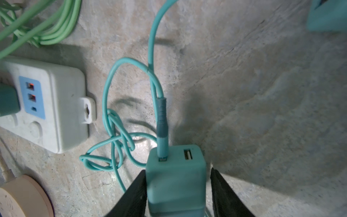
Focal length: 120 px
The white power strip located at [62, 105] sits 11.7 centimetres from the gripper's fingertips.
